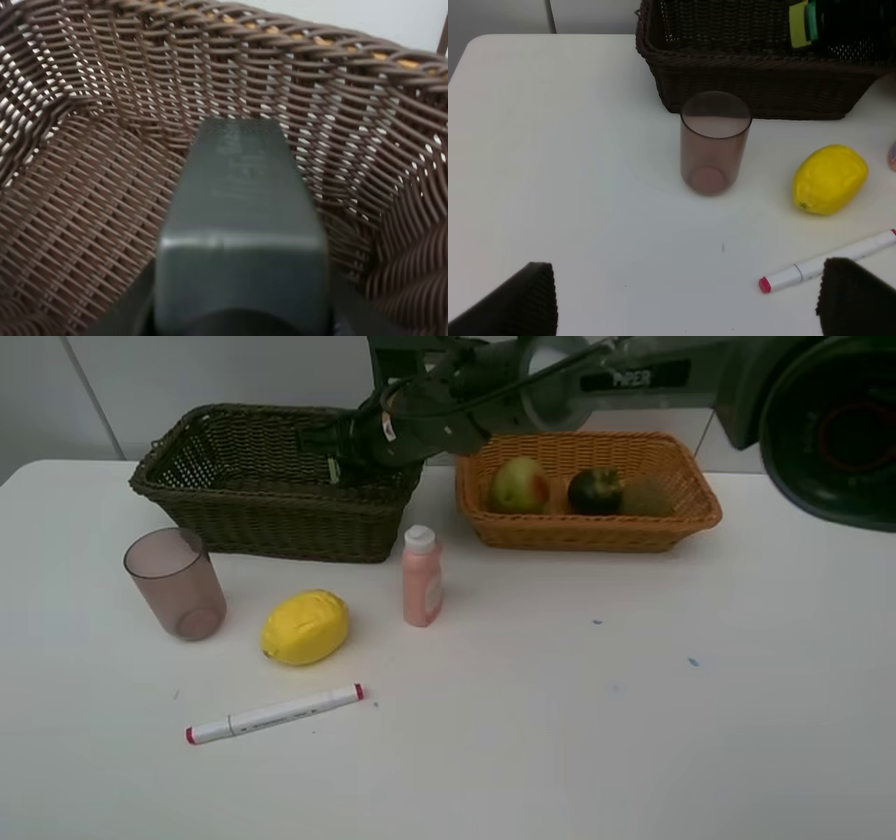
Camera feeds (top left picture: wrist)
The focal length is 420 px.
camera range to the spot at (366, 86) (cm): 18.5
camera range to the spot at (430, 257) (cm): 16.1
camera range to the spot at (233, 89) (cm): 22.2
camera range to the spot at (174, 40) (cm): 21.8
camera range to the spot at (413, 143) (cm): 18.9
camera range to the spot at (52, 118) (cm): 29.8
